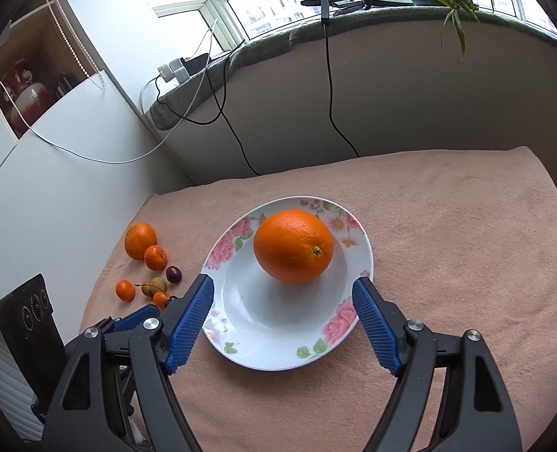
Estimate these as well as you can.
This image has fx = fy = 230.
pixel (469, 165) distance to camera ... 20cm
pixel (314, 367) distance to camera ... 16cm
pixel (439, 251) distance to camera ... 17cm
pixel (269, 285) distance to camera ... 22cm
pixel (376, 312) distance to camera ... 8cm
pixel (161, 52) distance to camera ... 50cm
